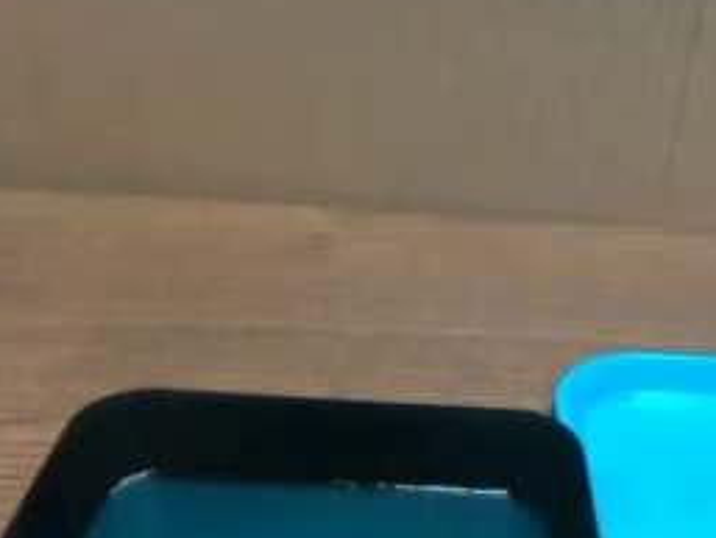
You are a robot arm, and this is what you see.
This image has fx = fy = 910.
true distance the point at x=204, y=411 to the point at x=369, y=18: 31.1 cm
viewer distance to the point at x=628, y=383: 41.9 cm
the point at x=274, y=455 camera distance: 35.3 cm
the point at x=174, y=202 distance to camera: 61.5 cm
